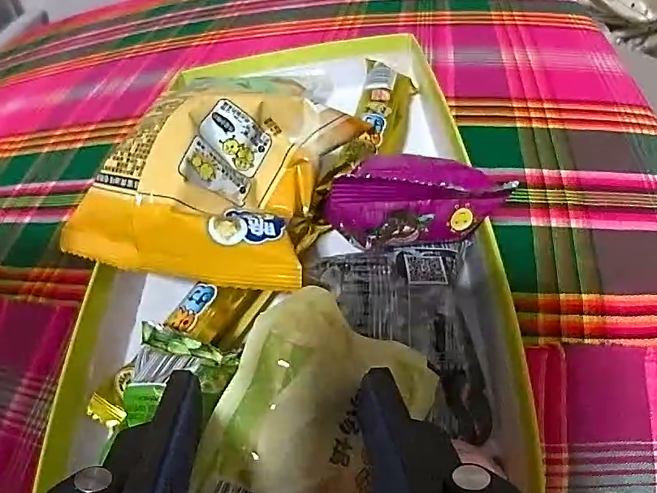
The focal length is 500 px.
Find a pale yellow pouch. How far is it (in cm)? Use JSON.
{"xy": [200, 197], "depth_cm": 16.3}
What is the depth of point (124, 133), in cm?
33.9
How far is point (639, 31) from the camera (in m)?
0.517
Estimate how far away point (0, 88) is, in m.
0.508
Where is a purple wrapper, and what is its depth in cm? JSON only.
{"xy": [394, 201], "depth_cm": 15.8}
